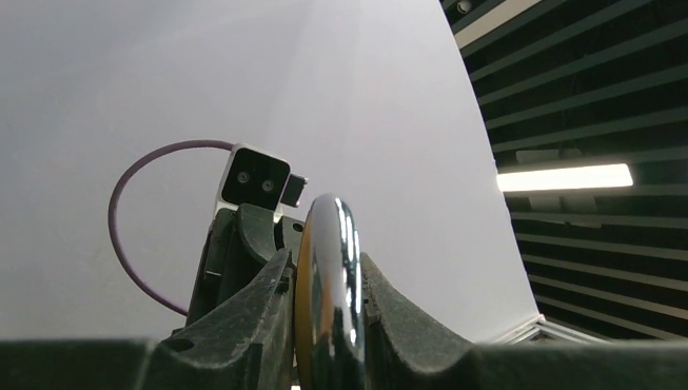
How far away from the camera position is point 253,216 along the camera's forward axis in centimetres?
28.2

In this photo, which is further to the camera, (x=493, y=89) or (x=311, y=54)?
(x=493, y=89)

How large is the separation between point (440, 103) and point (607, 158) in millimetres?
1792

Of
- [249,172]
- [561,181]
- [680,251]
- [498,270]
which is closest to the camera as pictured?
[249,172]

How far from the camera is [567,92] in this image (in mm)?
2349

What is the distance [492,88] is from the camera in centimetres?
280.6

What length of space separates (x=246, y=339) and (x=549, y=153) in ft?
9.253

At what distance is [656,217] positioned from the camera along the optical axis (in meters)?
2.210

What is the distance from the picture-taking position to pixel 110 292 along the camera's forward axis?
2.456 ft

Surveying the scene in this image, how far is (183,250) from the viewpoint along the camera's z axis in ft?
2.568

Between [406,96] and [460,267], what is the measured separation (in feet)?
1.180

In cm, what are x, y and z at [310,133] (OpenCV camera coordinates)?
(-6.2, -11.4, 84.2)

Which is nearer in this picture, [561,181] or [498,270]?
[498,270]

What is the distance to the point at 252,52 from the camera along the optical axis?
81.6 cm

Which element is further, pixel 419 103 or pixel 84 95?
pixel 419 103

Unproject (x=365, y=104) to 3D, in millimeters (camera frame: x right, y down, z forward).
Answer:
(40, -170, 867)

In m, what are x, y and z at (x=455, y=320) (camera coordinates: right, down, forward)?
(0.228, 0.257, 0.934)

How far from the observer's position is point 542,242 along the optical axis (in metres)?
3.013

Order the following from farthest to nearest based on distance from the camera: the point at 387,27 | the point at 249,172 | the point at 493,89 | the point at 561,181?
the point at 493,89 > the point at 561,181 > the point at 387,27 > the point at 249,172

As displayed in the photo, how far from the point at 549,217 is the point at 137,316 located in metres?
2.656

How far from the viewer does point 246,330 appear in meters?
0.078

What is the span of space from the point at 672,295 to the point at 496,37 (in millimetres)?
1617

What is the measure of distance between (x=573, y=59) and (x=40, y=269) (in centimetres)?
234.6
